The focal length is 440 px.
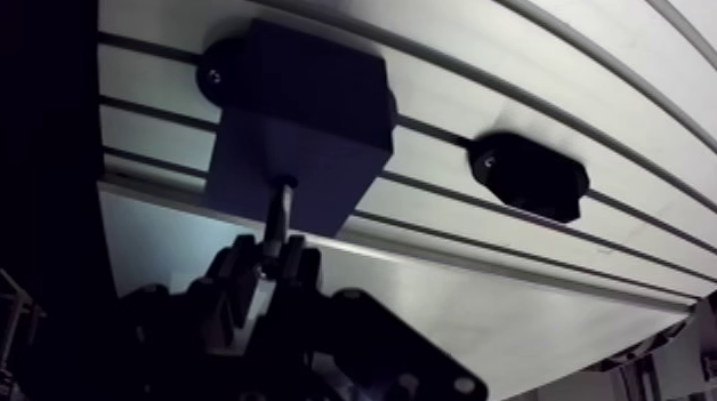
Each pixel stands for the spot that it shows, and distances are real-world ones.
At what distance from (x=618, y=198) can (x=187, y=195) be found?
1.151 feet

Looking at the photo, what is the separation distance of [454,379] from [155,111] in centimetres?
24.7

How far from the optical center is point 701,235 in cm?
37.6

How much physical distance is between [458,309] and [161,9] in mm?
408

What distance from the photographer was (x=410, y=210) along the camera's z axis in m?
0.339

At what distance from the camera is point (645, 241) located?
15.01 inches

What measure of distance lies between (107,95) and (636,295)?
61.6 centimetres

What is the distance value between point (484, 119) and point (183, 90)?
18.5 cm

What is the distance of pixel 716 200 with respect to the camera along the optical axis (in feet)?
1.065

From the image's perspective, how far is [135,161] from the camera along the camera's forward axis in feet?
0.958

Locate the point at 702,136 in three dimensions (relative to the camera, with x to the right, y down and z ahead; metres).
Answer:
(0.277, -0.053, 0.269)

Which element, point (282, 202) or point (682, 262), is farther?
point (682, 262)

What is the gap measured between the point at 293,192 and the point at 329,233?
4.0cm

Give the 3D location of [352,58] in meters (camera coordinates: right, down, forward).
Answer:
(-0.003, -0.073, 0.217)

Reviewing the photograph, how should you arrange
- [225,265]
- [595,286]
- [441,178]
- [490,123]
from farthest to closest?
[595,286]
[441,178]
[490,123]
[225,265]

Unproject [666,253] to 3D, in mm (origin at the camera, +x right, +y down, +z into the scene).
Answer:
(347, 57, 401)

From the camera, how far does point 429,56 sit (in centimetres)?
23.2

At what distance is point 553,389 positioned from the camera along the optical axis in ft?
7.349

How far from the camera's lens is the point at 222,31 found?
212mm

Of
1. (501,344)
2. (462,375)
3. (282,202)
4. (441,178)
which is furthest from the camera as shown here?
(501,344)

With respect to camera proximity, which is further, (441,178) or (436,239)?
(436,239)

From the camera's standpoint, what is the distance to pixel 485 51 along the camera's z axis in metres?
0.222

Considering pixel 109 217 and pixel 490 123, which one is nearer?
pixel 490 123
